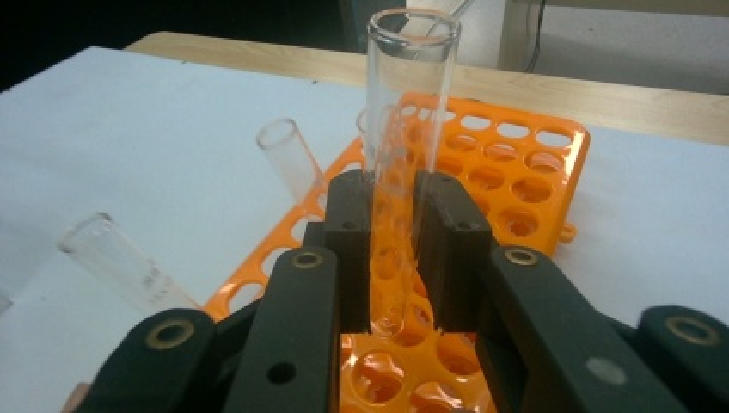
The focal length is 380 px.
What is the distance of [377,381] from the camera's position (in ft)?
0.447

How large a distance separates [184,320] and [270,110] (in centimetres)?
32.4

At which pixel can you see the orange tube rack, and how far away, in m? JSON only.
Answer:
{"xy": [516, 162], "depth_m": 0.199}

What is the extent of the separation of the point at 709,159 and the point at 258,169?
32.1cm

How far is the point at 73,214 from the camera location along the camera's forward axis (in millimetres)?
296

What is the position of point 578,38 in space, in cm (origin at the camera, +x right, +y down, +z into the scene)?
(99.6, -77.8, 172.2)

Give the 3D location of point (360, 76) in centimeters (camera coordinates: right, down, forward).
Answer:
(-0.4, -14.6, 42.1)

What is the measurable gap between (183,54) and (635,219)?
564 mm

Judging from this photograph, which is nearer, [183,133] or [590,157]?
[590,157]

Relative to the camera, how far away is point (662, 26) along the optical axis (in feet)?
5.574

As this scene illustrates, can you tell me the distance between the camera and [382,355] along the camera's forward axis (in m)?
0.141

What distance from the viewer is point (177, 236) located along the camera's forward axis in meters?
0.264

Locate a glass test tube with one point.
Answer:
(406,155)

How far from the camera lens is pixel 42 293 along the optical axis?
24.5 cm

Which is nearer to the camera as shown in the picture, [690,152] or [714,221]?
[714,221]

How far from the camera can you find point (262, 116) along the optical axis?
1.166 ft

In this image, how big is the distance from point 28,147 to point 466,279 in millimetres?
471

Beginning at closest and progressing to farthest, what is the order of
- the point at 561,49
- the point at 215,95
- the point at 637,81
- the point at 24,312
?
the point at 24,312 < the point at 215,95 < the point at 637,81 < the point at 561,49

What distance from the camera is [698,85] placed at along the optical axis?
1376 mm
